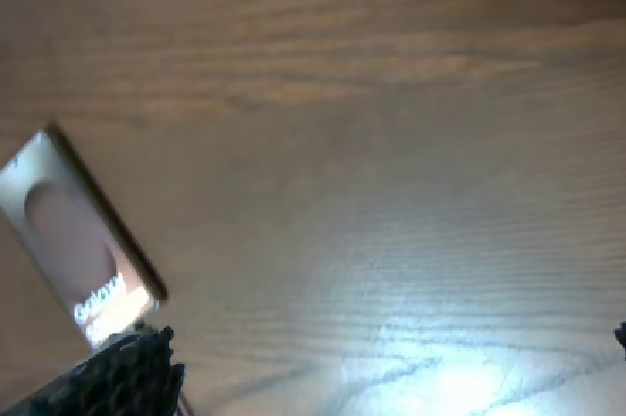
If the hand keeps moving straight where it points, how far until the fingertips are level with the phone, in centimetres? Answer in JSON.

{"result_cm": 21.6}

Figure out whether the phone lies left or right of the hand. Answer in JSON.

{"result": "left"}

